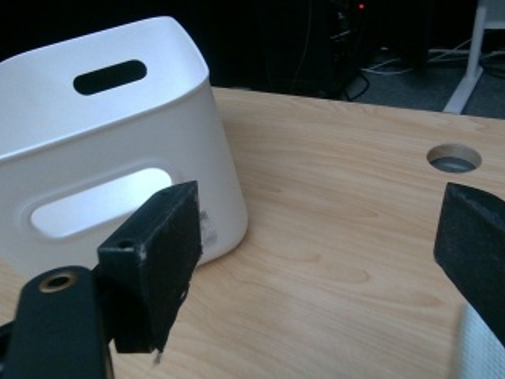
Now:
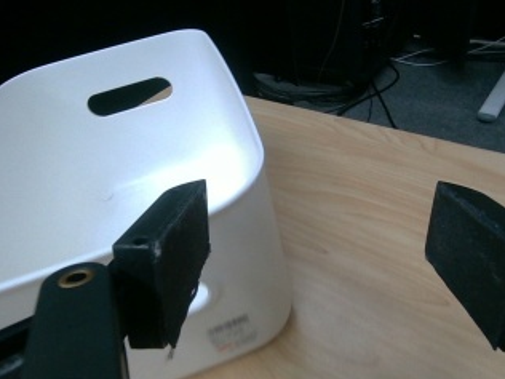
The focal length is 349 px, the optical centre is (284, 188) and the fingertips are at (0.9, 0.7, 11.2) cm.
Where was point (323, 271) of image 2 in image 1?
[277, 203]
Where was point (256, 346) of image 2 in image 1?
[217, 255]
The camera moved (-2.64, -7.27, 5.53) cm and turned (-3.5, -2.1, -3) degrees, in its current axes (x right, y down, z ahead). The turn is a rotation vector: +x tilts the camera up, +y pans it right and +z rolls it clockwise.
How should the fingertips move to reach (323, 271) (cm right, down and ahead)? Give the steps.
Same point in image 1: (277, 203)
Lens distortion: small
With the camera's turn undone = (277, 203) rotated by (3.5, 2.1, 3) degrees = (290, 182)
Parallax in y = 182 − 271 = -89 px
Pixels from centre = 182 − 188 = -6 px
Depth = (focal length × move down − pixels from centre × move ahead) / parallax = (349 × (-7.27) − (-6) × 5.53) / (-89) = (-2537.23 − (-33.18)) / (-89) = -2504.05 / (-89) = 28.1 cm
Right of the camera = (x − centre x) × depth / focal length = (323 − 284) × 28.1 / 349 = 3.1 cm
Down from the camera = (y − centre y) × depth / focal length = (271 − 188) × 28.1 / 349 = 6.7 cm
From the fingertips = (right, down, depth) − fingertips = (3.1, 6.7, 28.1) − (0.9, 0.7, 11.2) = (2.2, 6.0, 16.9) cm
If I closed now, would that point be between the fingertips? no
